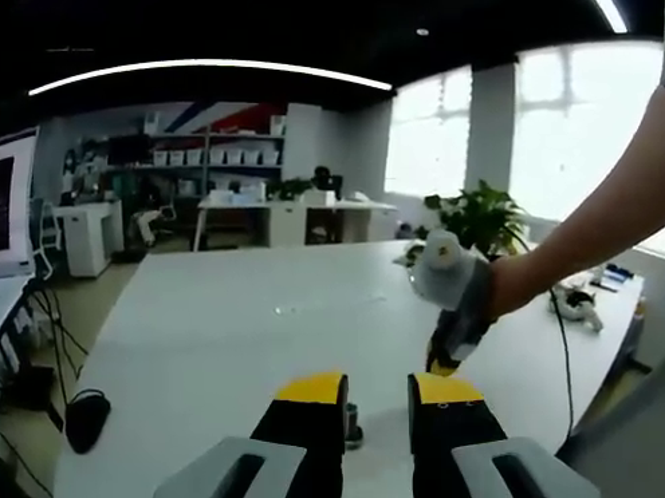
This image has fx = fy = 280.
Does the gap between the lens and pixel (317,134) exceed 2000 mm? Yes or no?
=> yes
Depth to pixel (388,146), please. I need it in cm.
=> approx. 454.3 cm
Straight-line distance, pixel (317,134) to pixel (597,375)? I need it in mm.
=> approx. 6072 mm
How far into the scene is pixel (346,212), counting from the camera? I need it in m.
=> approx. 3.826 m
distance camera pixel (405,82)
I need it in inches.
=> approx. 156.9 in
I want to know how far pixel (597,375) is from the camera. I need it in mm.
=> approx. 341 mm
